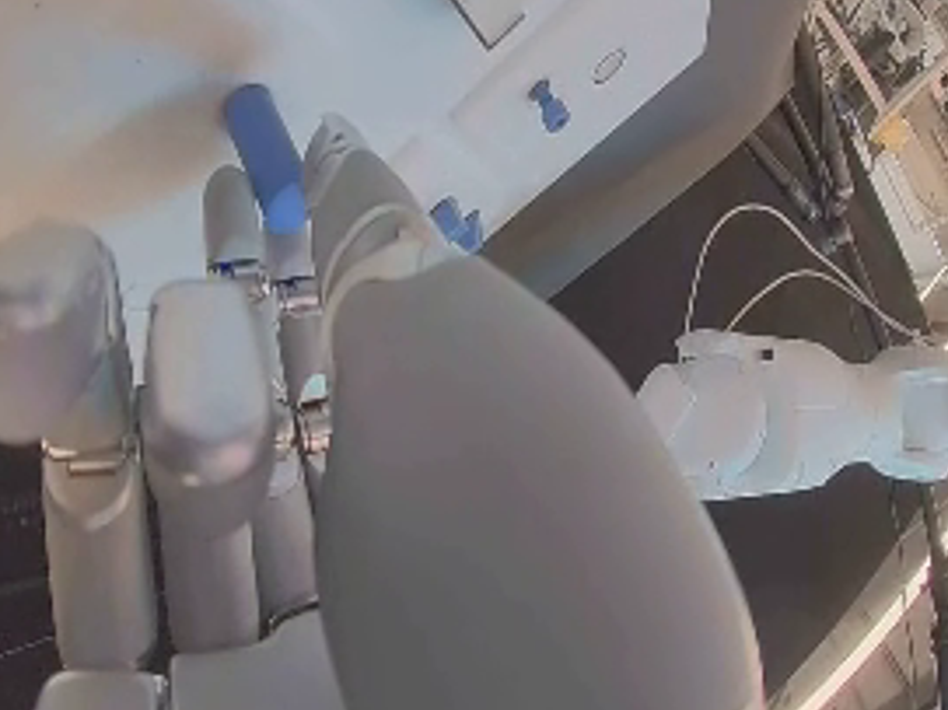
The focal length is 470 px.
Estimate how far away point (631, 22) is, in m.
0.220
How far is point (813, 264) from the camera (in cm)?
59.4
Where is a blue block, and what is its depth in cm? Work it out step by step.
Pixel: (271, 159)
Endpoints: (242, 89), (298, 229)
Apparent size = sqrt((298 - 242)^2 + (229 - 89)^2) = 151 px
True size: about 4.1 cm
Distance = focal length * true size / apparent size = 470 * 4.1 / 151 = 12.8 cm
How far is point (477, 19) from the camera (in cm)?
14.9
